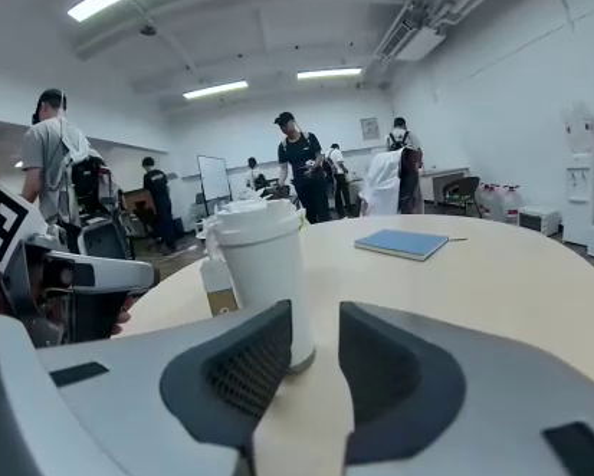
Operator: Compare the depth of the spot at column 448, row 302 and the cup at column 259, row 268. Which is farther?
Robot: the spot at column 448, row 302
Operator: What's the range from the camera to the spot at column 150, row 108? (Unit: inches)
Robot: 157 inches
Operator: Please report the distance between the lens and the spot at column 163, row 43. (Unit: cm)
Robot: 240 centimeters
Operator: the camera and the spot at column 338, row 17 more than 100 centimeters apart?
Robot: yep
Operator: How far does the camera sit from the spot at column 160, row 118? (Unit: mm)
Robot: 4398 millimeters
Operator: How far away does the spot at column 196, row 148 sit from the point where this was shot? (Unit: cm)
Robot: 494 centimeters
